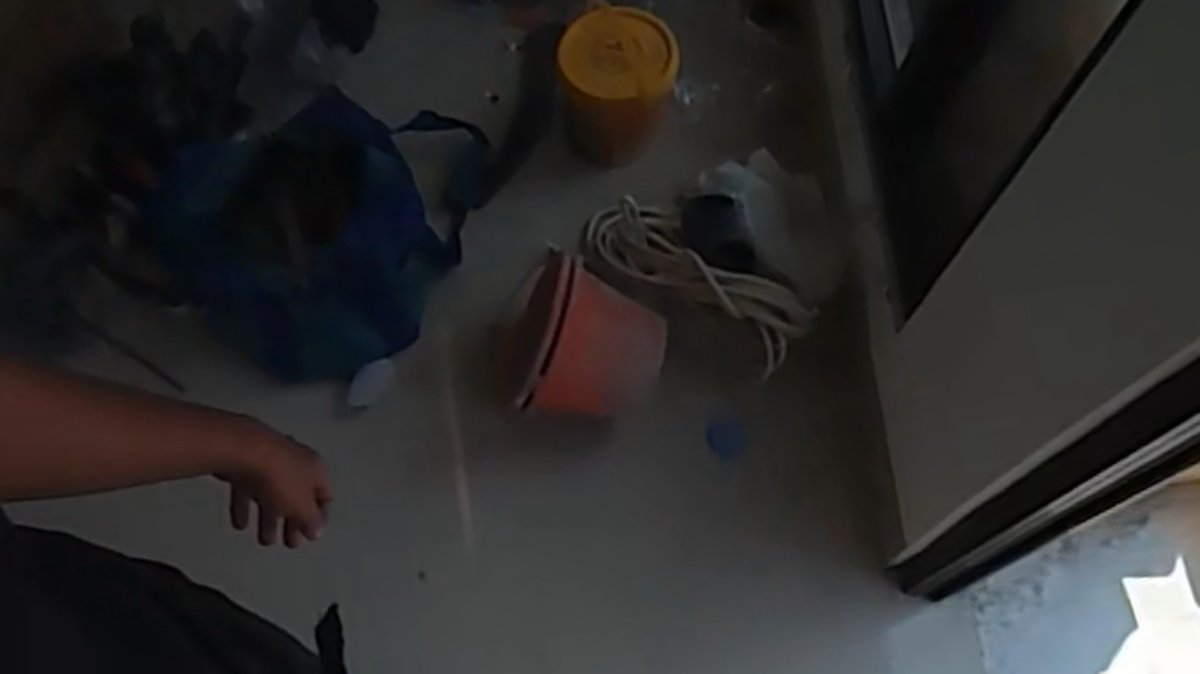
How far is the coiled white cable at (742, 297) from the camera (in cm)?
158.3
